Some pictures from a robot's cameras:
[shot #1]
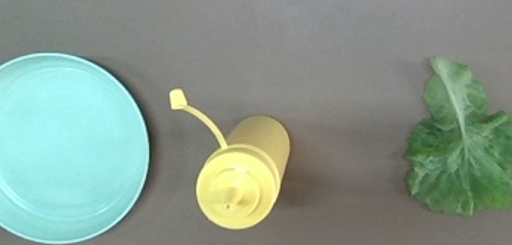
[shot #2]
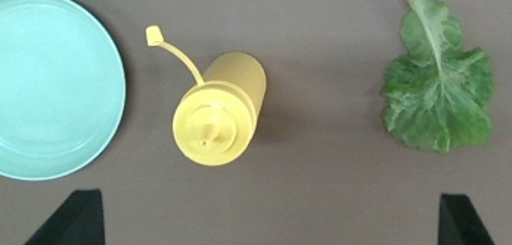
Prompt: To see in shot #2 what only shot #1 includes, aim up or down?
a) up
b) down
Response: a)

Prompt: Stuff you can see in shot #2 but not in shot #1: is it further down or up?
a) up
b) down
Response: b)

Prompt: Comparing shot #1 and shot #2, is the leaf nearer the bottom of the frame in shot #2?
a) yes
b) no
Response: b)

